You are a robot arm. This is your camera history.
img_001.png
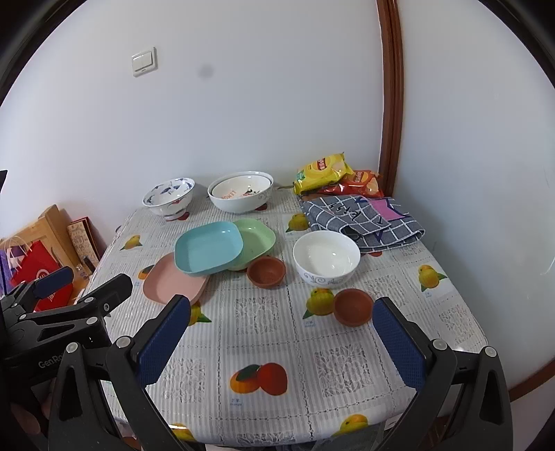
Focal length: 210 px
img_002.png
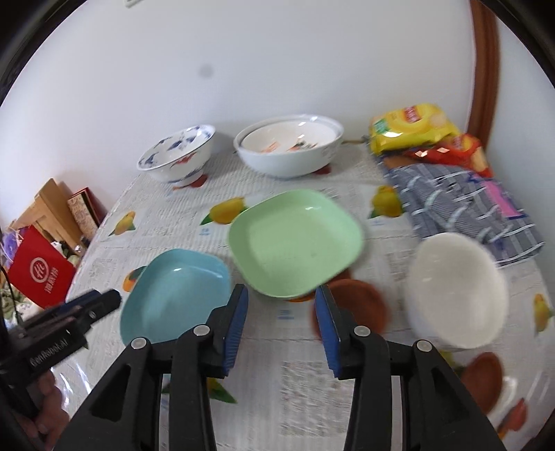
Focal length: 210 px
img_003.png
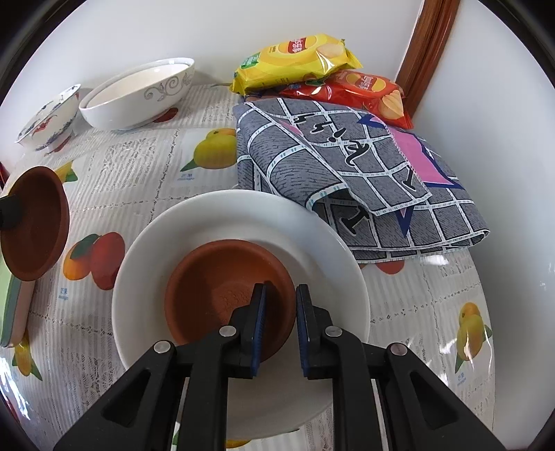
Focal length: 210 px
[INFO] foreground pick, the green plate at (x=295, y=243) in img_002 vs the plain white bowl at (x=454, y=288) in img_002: plain white bowl
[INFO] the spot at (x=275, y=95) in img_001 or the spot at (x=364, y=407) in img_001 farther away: spot at (x=275, y=95) in img_001
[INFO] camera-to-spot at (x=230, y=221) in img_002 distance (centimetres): 31.1
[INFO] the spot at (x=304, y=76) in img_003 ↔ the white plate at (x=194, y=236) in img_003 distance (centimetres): 26.2
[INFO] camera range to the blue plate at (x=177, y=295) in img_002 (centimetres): 23.4
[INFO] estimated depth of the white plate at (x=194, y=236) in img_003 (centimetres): 11.5
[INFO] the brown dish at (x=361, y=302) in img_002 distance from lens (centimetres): 18.9
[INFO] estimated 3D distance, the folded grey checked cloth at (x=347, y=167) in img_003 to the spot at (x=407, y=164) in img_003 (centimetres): 8.2
